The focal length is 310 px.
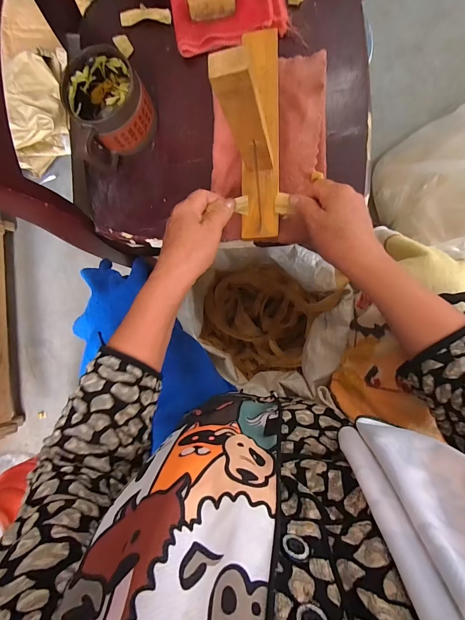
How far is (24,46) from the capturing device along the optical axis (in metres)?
1.01

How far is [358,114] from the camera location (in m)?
0.39

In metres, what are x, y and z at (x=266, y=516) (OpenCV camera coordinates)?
(0.021, 0.124, 0.184)

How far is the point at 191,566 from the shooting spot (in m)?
0.15

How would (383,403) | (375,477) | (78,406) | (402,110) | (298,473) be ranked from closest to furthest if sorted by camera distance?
(375,477) < (298,473) < (78,406) < (383,403) < (402,110)

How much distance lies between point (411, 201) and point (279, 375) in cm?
49.8

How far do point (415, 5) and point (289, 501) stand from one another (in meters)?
1.17

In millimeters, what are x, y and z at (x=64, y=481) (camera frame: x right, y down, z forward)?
(-135, 137, 245)

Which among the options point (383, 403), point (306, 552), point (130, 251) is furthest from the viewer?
point (130, 251)

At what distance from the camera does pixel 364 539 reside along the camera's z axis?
0.17 metres

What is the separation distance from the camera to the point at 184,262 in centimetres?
30.3

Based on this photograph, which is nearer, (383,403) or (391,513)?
(391,513)

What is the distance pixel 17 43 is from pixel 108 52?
99.2 centimetres

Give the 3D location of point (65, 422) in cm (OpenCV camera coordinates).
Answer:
(-15.0, 10.1, 27.5)

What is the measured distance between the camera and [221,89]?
0.25 m

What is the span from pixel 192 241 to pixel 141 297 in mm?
77

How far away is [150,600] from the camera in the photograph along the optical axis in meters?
0.13

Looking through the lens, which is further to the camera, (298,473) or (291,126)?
(291,126)

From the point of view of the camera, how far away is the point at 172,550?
154 millimetres

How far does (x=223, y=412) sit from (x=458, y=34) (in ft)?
3.68

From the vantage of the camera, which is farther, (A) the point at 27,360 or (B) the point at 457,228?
(A) the point at 27,360

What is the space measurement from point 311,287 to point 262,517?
0.34m

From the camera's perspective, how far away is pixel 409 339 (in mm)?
293
